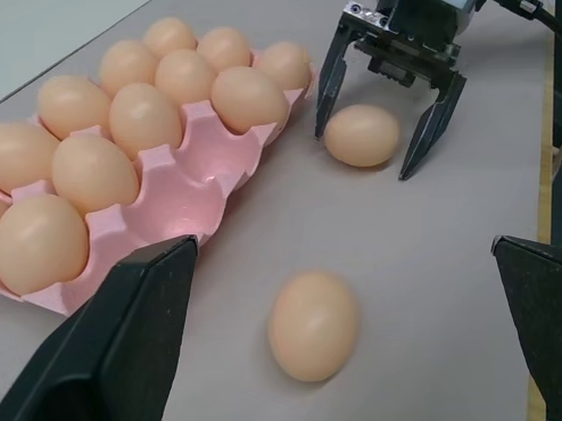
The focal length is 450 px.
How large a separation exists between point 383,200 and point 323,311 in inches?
4.17

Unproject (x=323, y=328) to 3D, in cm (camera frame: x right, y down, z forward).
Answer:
(1.7, 4.8, 17.8)

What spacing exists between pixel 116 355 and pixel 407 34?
0.263m

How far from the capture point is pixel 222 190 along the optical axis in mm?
226

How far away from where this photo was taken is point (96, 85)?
27.7 centimetres

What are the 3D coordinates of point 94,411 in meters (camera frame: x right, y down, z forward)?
(-0.025, 0.027, 0.060)

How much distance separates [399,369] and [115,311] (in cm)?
15.7

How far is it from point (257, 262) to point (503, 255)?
15.2 centimetres

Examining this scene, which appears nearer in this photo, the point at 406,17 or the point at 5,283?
the point at 5,283

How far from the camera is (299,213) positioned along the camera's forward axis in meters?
0.259

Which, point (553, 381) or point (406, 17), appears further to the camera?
point (406, 17)

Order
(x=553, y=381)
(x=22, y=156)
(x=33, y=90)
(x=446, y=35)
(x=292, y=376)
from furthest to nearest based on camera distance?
1. (x=33, y=90)
2. (x=446, y=35)
3. (x=22, y=156)
4. (x=292, y=376)
5. (x=553, y=381)

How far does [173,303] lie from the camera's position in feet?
0.279

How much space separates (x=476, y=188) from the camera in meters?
0.273

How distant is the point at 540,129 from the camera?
31.7 cm

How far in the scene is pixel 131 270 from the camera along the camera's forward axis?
0.077 meters

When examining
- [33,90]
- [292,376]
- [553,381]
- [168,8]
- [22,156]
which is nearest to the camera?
[553,381]

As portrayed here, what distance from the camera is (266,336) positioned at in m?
0.205

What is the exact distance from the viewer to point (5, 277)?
0.197 meters

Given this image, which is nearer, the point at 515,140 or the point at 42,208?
the point at 42,208

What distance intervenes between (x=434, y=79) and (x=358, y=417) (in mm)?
206

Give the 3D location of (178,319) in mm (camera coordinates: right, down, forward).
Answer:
(-20, 21, 88)

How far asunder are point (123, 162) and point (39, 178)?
0.145 ft
